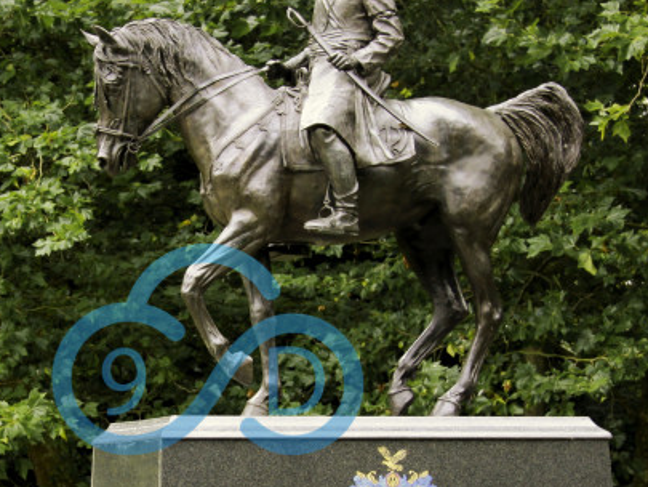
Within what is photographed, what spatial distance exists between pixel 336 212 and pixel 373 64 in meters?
0.84

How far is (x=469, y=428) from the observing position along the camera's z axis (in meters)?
7.49

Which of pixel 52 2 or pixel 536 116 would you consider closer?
pixel 536 116

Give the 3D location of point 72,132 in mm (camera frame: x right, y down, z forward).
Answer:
(-2184, -966, 12594)

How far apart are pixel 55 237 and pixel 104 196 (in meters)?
2.31

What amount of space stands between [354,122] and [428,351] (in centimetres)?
143

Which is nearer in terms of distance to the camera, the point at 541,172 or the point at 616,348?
the point at 541,172

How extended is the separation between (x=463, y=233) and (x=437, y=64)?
19.1ft

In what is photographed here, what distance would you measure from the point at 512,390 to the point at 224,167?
628 cm

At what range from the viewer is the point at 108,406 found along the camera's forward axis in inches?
579

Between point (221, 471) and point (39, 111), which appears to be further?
point (39, 111)

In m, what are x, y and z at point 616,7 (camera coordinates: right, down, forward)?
(2.16, -1.74, 11.19)

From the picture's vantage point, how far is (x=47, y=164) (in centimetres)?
1310

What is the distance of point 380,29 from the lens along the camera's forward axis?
26.8ft

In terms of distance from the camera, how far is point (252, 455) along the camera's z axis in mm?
7012

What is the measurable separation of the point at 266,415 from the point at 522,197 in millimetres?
2375

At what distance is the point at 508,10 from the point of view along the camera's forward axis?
40.9 feet

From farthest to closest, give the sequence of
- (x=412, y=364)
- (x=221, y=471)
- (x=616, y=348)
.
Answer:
(x=616, y=348), (x=412, y=364), (x=221, y=471)

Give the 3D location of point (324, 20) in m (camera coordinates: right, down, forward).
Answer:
(-0.01, -1.26, 8.38)

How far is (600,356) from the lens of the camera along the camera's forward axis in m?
12.5

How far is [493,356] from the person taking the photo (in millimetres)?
13174

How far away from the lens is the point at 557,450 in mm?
7623

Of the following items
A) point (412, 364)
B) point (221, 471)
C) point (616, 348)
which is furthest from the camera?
point (616, 348)
